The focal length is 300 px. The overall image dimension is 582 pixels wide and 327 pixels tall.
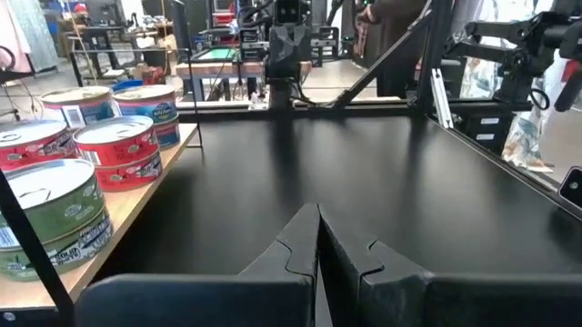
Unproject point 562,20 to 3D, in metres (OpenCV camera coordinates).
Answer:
(0.567, -0.308, 0.616)

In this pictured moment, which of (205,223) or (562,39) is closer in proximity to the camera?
(205,223)

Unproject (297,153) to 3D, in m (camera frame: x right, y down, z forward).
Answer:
(0.009, -0.024, 0.527)

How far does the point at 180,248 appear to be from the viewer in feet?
1.04

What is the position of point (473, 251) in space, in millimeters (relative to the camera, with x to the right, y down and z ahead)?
(186, 87, 301)

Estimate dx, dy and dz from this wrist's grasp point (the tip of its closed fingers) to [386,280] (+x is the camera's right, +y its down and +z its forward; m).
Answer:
(0.008, 0.003, -0.054)

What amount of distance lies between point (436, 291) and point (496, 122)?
0.85 m

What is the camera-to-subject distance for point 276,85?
708 mm

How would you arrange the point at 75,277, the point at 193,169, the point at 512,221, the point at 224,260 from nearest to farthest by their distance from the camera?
the point at 75,277, the point at 224,260, the point at 512,221, the point at 193,169

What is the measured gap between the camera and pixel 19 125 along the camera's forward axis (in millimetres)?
366

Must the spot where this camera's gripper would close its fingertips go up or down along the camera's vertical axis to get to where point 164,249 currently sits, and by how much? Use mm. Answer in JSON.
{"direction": "down", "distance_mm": 70}

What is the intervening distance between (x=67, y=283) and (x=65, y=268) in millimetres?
13

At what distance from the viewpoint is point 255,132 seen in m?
0.63

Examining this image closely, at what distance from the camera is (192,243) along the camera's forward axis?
32.3 cm

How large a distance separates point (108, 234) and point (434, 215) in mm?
349

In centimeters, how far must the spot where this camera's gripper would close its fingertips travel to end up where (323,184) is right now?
31.9

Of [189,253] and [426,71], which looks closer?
[189,253]

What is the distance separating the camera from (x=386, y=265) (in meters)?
0.06

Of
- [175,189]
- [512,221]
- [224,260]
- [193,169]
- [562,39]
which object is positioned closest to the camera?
[224,260]

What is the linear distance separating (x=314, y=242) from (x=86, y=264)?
0.25 m

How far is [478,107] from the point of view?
27.71 inches

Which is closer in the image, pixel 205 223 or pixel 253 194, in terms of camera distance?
pixel 205 223

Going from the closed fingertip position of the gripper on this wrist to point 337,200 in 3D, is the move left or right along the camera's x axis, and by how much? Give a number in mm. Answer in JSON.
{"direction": "right", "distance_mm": 49}

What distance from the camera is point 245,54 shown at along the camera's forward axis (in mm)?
537

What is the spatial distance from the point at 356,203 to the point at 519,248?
176 mm

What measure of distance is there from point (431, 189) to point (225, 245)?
286 mm

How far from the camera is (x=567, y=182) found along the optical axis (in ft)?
1.22
